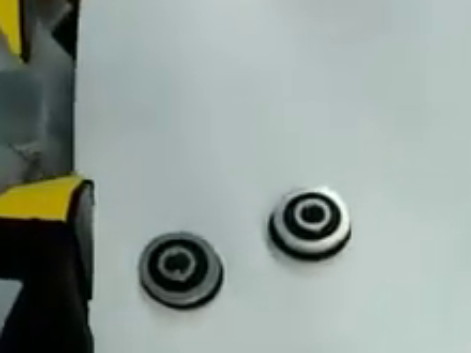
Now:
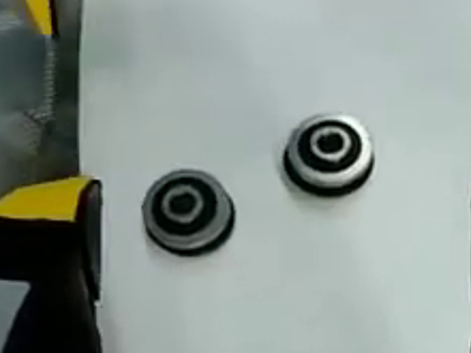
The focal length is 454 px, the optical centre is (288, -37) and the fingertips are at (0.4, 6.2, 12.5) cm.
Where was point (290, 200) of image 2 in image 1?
[274, 263]
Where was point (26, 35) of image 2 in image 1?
[17, 75]
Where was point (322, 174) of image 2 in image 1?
[304, 241]
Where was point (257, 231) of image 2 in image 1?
[244, 290]
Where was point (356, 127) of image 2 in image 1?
[336, 199]
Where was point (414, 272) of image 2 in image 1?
[388, 328]
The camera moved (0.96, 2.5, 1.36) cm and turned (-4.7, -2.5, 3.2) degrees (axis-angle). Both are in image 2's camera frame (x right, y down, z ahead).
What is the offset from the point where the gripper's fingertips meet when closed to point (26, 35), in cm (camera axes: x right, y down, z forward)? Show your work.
In image 1: (17, 75)
Lens distortion: too large to triangulate
Depth by eye ≈ 29.0 cm
Right of the camera ≈ -19.2 cm
Down from the camera ≈ 5.2 cm
Offset = (right, down, depth) − fingertips = (-19.2, 5.2, 29.0) − (0.4, 6.2, 12.5) = (-19.6, -1.0, 16.5) cm
Would closing now pinch that exact spot? no
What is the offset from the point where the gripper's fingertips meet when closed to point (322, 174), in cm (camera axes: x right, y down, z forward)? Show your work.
In image 1: (304, 241)
Lens distortion: too large to triangulate
Depth by eye ≈ 19.6 cm
Right of the camera ≈ 1.6 cm
Down from the camera ≈ 9.9 cm
Offset = (right, down, depth) − fingertips = (1.6, 9.9, 19.6) − (0.4, 6.2, 12.5) = (1.2, 3.7, 7.1) cm
Would closing now pinch that exact spot? no
